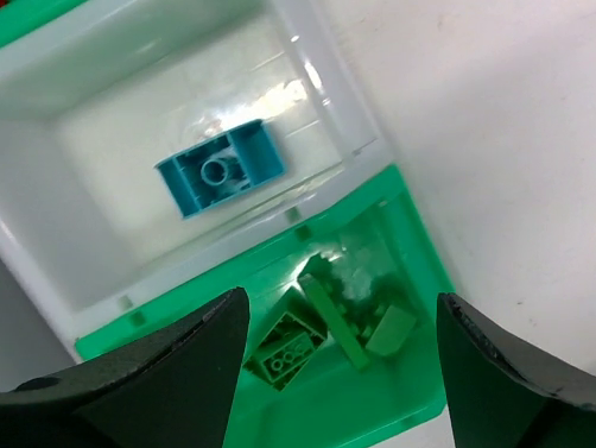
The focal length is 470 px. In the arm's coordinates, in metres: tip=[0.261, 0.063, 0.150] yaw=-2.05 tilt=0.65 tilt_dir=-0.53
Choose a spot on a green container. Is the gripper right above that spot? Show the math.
Green container: at (338, 409)
Where the gripper would land: (342, 220)
Gap right in the image ≈ -0.002 m
Gap up in the image ≈ -0.101 m
Image right, in the arm's axes = (cos(yaw), sin(yaw)) = (cos(-2.05), sin(-2.05)) = (-0.461, -0.887)
Image up, in the arm's axes = (-sin(yaw), cos(yaw)) = (0.887, -0.461)
Move = gap right · image right + gap up · image up = -0.002 · (-0.461, -0.887) + (-0.101) · (0.887, -0.461) = (-0.089, 0.048) m
Goal = tip + move = (0.261, 0.063) + (-0.089, 0.048) = (0.172, 0.111) m
Distance to move = √((-0.089)² + 0.048²) = 0.101 m
Lined up (within 0.02 m)? 0.101 ≥ 0.02, so no
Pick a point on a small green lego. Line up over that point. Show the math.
Small green lego: at (293, 332)
Where the gripper would land: (342, 220)
Gap right in the image ≈ -0.029 m
Gap up in the image ≈ -0.064 m
Image right, in the arm's axes = (cos(yaw), sin(yaw)) = (cos(-2.05), sin(-2.05)) = (-0.461, -0.887)
Image up, in the arm's axes = (-sin(yaw), cos(yaw)) = (0.887, -0.461)
Move = gap right · image right + gap up · image up = -0.029 · (-0.461, -0.887) + (-0.064) · (0.887, -0.461) = (-0.043, 0.055) m
Goal = tip + move = (0.261, 0.063) + (-0.043, 0.055) = (0.218, 0.118) m
Distance to move = √((-0.043)² + 0.055²) = 0.070 m
Lined up before moving (within 0.02 m)? 0.070 ≥ 0.02, so no
